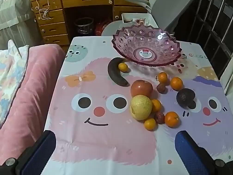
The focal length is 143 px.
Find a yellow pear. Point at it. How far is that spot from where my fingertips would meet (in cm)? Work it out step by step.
Where the fingertips would meet: pixel (113, 128), depth ~ 13.1 cm
Yellow pear: pixel (140, 107), depth ~ 36.1 cm
Ahead = object depth - fingertip depth = 36.1 - 13.1 = 23.0 cm
Right of the fingertips ~ 7.0 cm
Down from the fingertips ~ 0.6 cm
Total distance = sqrt(ahead**2 + right**2 + down**2) = sqrt(23.0**2 + 7.0**2 + 0.6**2) = 24.0 cm
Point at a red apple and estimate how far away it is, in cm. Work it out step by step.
Pixel: (141, 88)
Edge pixels: (130, 88), (153, 88)
Size in the image = 153 - 130 = 23 px
Real size ~ 6.7 cm
Distance from the camera = focal length * real size / size in the image = 143 * 6.7 / 23 = 41.7 cm
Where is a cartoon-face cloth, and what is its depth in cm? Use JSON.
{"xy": [105, 143], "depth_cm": 37.1}
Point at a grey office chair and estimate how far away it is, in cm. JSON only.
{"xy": [175, 2], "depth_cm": 67.8}
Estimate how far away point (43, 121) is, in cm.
65.4
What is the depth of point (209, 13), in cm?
64.1
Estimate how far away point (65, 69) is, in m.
0.532
